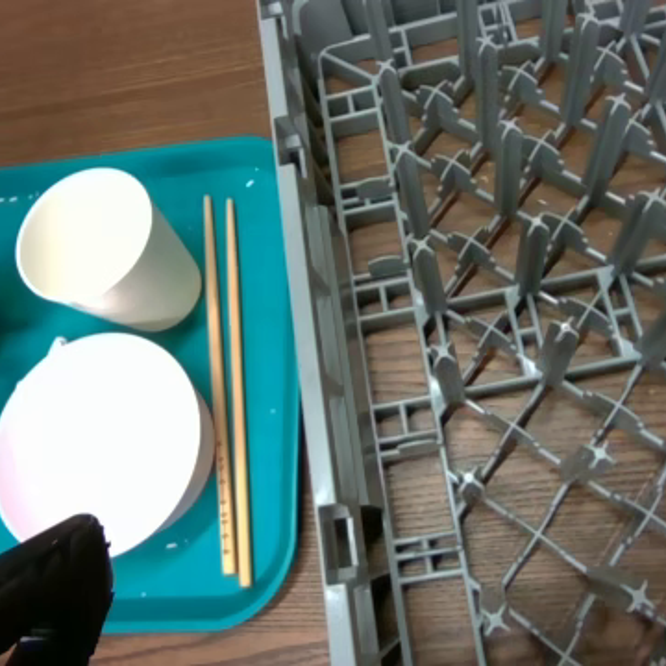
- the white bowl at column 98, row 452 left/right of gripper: left
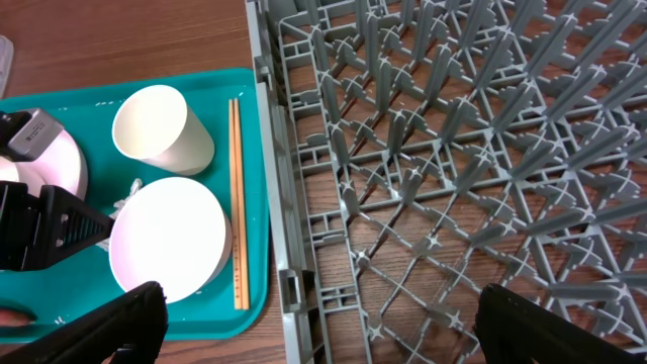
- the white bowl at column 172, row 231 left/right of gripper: left
